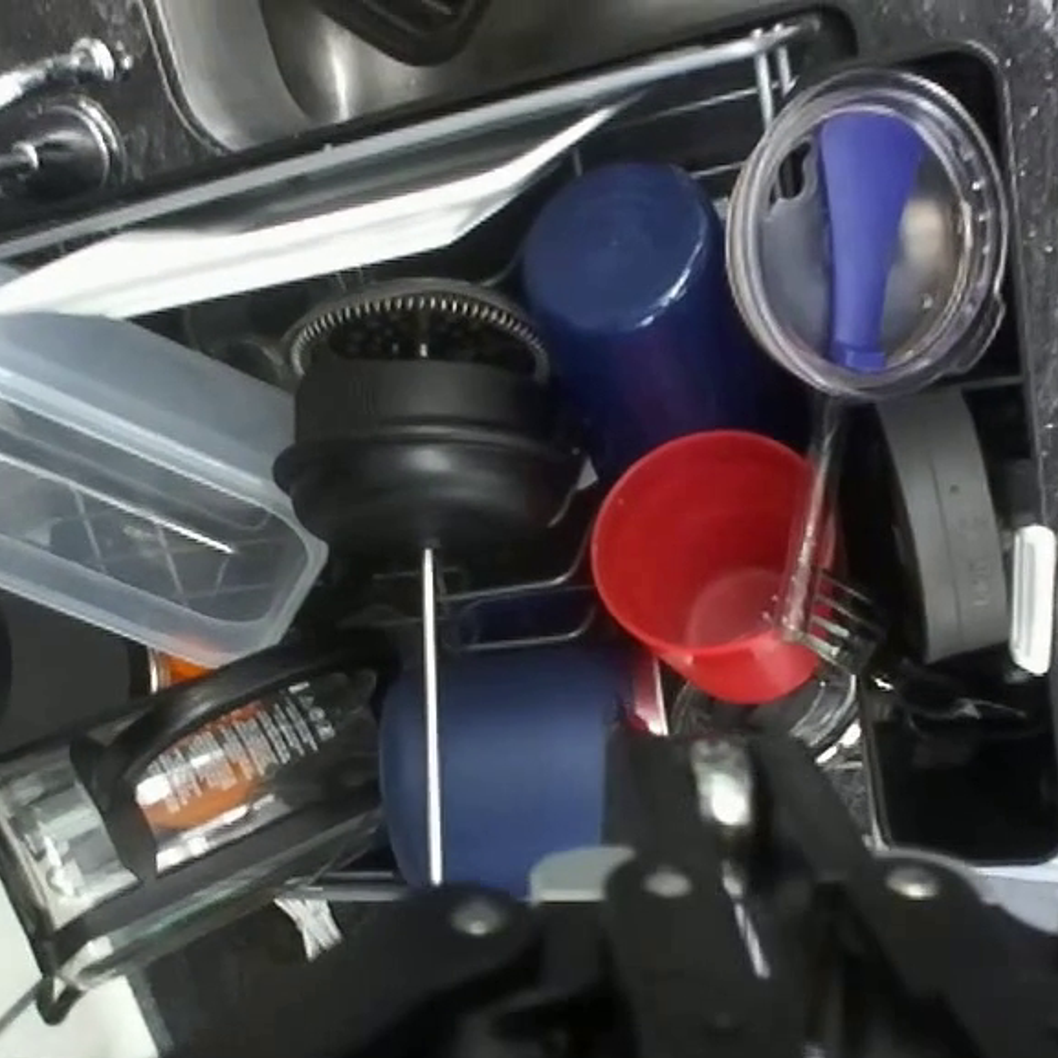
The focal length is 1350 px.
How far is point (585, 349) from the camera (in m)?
0.413
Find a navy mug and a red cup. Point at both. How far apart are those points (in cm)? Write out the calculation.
Navy mug: at (532, 703), depth ≈ 47.9 cm
Red cup: at (695, 519), depth ≈ 48.0 cm
Offset across the image ≈ 8.8 cm
Depth offset = 48.0 - 47.9 = 0.1 cm
Total distance = sqrt(offset across the image^2 + depth offset^2) = sqrt(8.8^2 + 0.1^2) = 8.8 cm
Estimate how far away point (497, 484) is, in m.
0.432
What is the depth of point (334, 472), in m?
0.437
